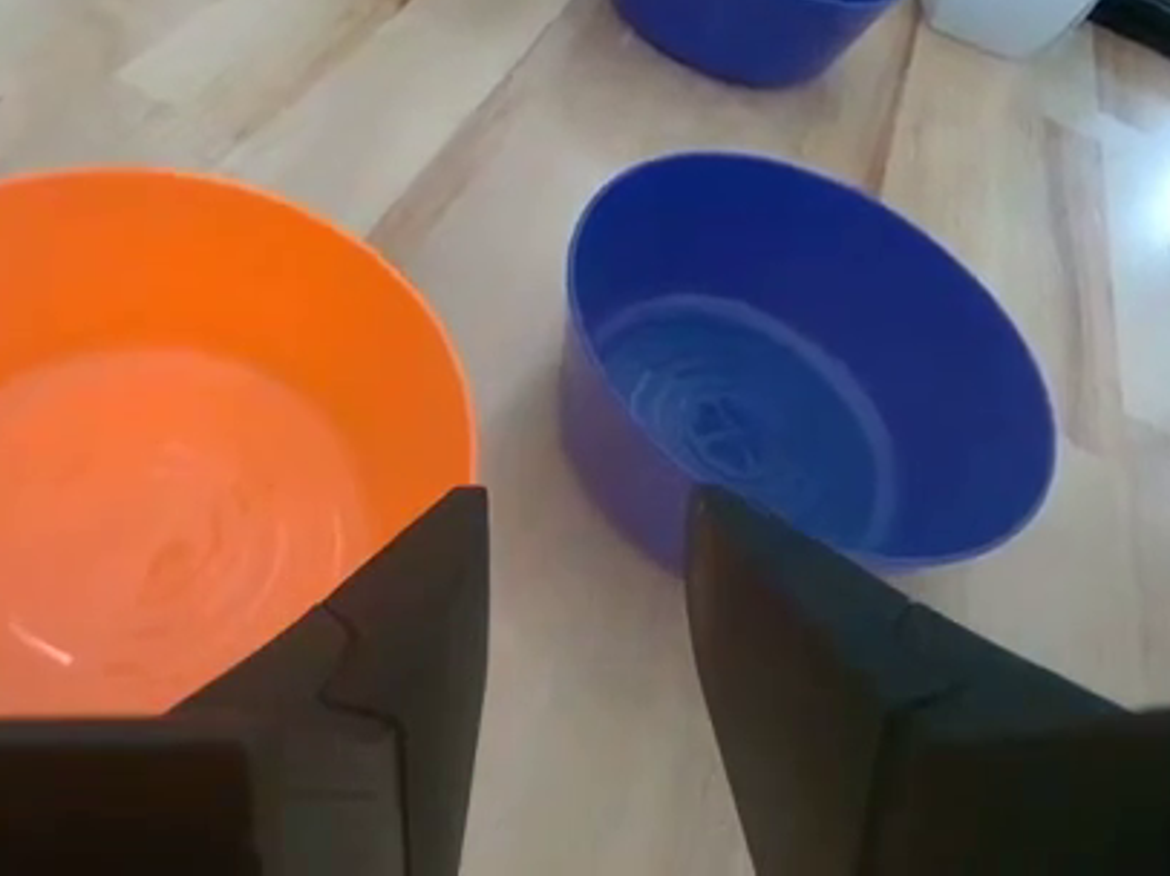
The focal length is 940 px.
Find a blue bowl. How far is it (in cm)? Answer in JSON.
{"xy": [799, 370], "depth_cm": 26.4}
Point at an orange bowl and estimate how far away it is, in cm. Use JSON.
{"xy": [85, 425], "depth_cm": 19.6}
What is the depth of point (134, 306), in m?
0.201
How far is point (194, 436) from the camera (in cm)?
20.1
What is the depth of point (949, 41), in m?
0.432
